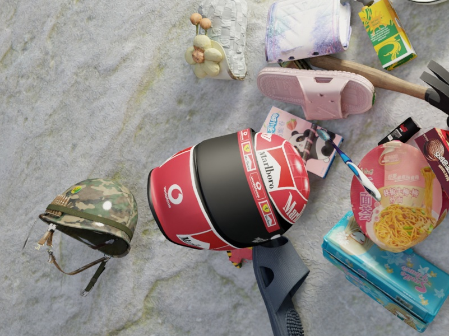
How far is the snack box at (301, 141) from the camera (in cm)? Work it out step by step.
Endpoints: (263, 122), (334, 158)
Physical size ~ 15.3 cm
Size in the image = sqrt((334 - 263)**2 + (158 - 122)**2) = 80 px
Focal length ~ 510 px
Distance from the camera = focal length * physical size / size in the image = 510 * 15.3 / 80 = 97.5 cm
